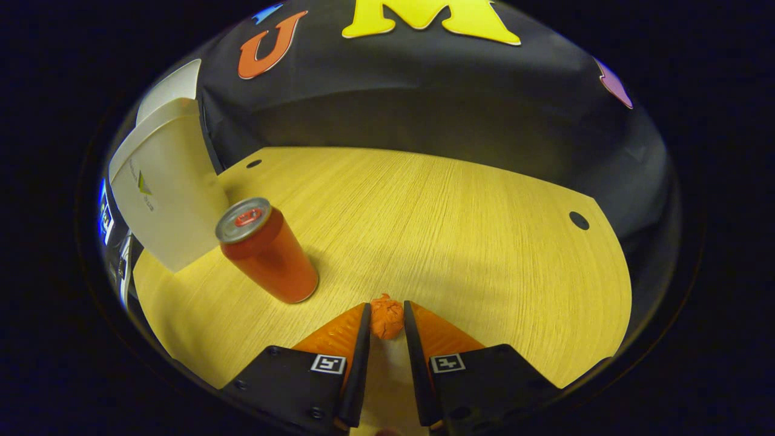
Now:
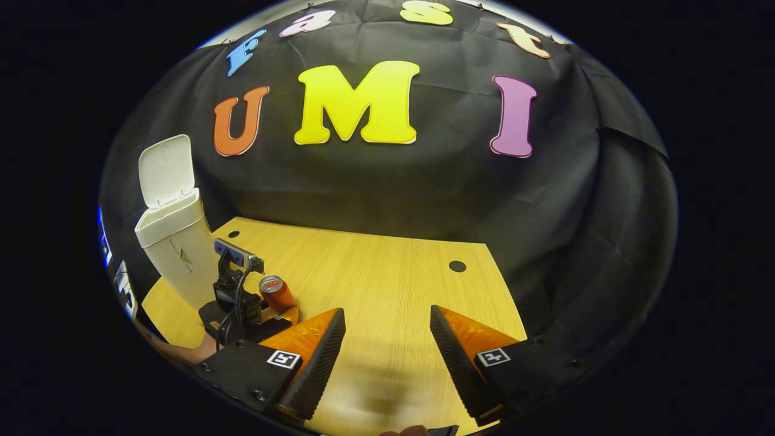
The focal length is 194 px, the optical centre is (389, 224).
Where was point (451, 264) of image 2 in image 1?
[572, 216]
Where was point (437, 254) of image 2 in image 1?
[550, 199]
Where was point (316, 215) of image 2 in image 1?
[371, 127]
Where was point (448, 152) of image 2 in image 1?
[559, 64]
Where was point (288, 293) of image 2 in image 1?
[287, 239]
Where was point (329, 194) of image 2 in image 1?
[393, 93]
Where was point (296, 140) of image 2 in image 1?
[345, 34]
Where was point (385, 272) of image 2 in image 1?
[488, 214]
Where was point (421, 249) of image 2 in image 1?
[527, 188]
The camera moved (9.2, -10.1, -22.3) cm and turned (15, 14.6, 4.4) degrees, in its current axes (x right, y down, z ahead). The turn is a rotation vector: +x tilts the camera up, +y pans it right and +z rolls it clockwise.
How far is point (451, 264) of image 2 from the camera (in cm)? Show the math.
In image 1: (572, 216)
Lens distortion: too large to triangulate
Depth by eye ~ 57.1 cm
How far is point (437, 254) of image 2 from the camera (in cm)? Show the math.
In image 1: (550, 199)
Lens distortion: too large to triangulate
Depth by eye ~ 61.5 cm
